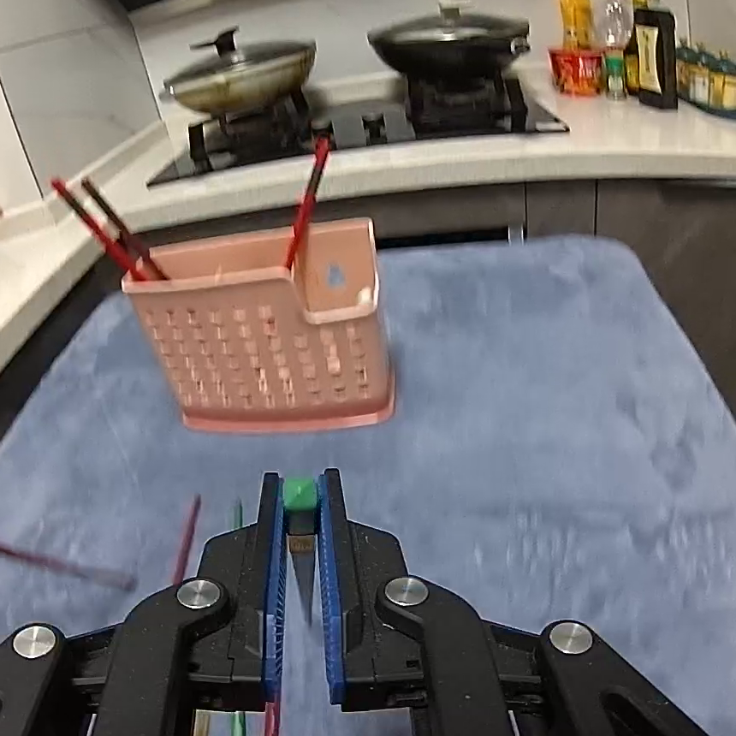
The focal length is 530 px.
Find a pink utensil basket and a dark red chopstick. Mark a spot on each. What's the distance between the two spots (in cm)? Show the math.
Pink utensil basket: at (258, 346), depth ≈ 39.0 cm
Dark red chopstick: at (311, 192), depth ≈ 37.5 cm
Offset across the image ≈ 11.9 cm
Depth offset = 39.0 - 37.5 = 1.5 cm
Distance = sqrt(offset across the image^2 + depth offset^2) = sqrt(11.9^2 + 1.5^2) = 12.0 cm
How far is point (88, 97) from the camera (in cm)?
99.2
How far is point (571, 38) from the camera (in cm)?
97.9
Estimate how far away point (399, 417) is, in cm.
42.3
